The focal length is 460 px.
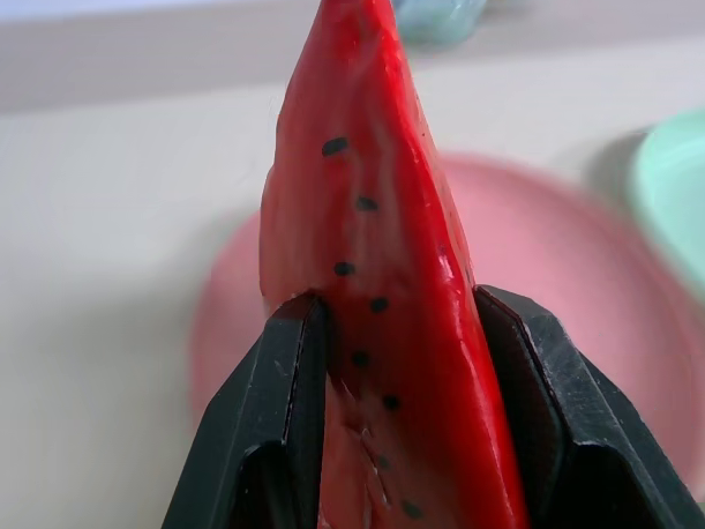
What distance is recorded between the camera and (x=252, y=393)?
6.8 cm

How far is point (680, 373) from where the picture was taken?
6.75 inches

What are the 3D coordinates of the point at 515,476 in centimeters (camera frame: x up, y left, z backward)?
(-3.0, -2.3, -6.4)

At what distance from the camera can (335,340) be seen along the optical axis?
0.095 m

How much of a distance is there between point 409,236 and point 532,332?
2.5cm

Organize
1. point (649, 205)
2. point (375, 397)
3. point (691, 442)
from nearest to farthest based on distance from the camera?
point (375, 397), point (691, 442), point (649, 205)

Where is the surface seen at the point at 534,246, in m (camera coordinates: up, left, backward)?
(0.008, -0.087, -0.215)

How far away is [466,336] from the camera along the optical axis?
0.218ft

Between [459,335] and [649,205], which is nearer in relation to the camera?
[459,335]

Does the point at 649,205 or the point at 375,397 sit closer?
the point at 375,397

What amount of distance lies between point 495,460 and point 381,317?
0.029 meters

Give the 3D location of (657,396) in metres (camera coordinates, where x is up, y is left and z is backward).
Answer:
(-0.050, -0.114, -0.167)

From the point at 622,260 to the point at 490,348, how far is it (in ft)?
0.509

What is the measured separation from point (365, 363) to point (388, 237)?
2.6cm

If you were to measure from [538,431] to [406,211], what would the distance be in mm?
37

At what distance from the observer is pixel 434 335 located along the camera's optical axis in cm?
6.8

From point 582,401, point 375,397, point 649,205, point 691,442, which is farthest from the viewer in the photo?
point 649,205

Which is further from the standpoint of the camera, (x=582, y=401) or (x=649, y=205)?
(x=649, y=205)

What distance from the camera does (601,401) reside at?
0.206 ft

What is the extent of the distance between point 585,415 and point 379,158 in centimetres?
4.9

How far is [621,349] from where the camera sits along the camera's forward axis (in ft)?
0.584

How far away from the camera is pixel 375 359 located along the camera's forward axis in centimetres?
8.2

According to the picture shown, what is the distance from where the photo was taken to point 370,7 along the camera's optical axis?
0.078 meters
